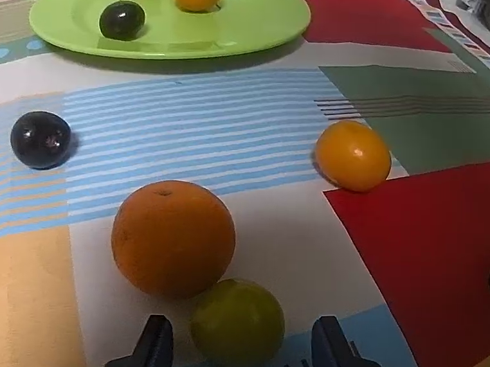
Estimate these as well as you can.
Q1. To spot the dark fruit located at (40, 135) near the end of an edge-to-edge sweep of the photo, should the sweep begin at the left or right edge?
A1. Right

Q2. Excluding the object nearer the left edge of the view, which one remains, the dark fruit located at (40, 135) or the large orange located at (173, 237)?
A2. The large orange

